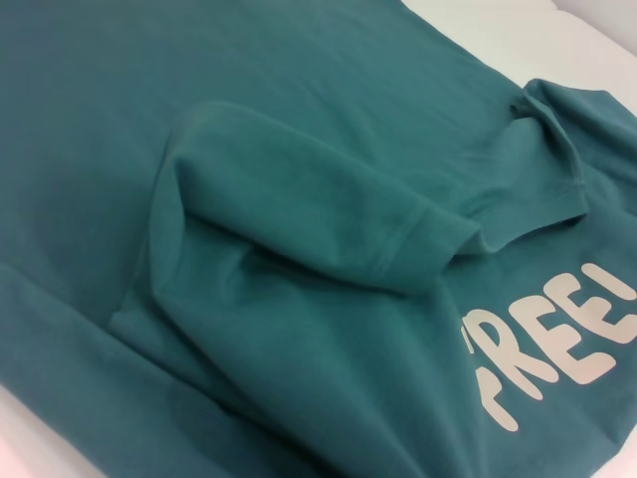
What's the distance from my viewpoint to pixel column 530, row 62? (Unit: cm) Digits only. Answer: 63.6
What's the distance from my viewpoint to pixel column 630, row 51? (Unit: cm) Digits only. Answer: 81.2
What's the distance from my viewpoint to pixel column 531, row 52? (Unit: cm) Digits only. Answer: 66.0
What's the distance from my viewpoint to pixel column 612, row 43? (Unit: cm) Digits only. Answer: 80.9
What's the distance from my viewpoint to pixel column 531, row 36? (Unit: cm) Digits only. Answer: 70.3
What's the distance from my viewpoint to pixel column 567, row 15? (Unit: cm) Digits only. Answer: 83.4
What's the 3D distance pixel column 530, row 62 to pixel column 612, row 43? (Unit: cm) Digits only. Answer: 25.5
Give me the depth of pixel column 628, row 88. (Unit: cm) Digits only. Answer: 69.1
